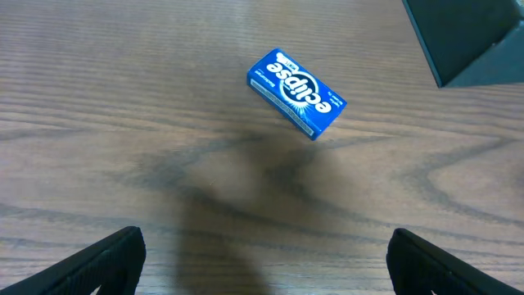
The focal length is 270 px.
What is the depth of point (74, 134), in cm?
20.8
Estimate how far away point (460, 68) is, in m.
0.23
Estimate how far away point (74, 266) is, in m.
0.07
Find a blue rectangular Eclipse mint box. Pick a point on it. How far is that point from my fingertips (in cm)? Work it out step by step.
Where the fingertips would meet: pixel (261, 242), depth ~ 9.5 cm
Blue rectangular Eclipse mint box: pixel (300, 97), depth ~ 20.8 cm
Forward = object depth - fingertip depth = 20.8 - 9.5 = 11.3 cm
Right of the fingertips ~ 3.0 cm
Down from the fingertips ~ -7.3 cm
Total distance = sqrt(forward**2 + right**2 + down**2) = sqrt(11.3**2 + 3.0**2 + (-7.3)**2) = 13.8 cm
